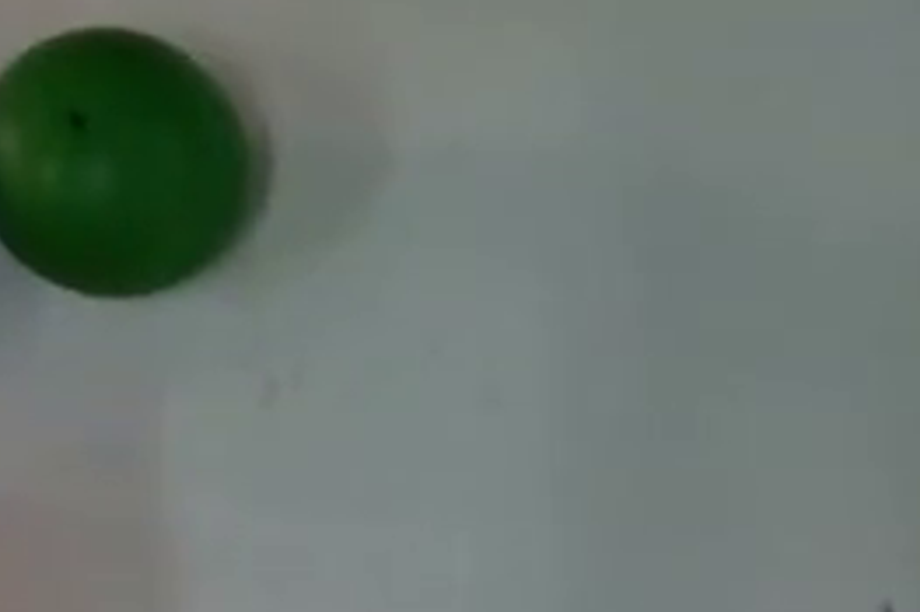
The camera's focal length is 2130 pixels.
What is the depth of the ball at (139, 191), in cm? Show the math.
Physical span ≈ 4.5 cm
Endpoints: (10, 62), (213, 265)
Span in pixels = √((213 − 10)² + (265 − 62)²) = 287 px
Depth = focal length × physical span ÷ span in pixels = 2130 × 4.5 ÷ 287 = 33.4 cm
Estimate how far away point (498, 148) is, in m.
0.381
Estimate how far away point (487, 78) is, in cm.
38.4
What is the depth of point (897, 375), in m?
0.369
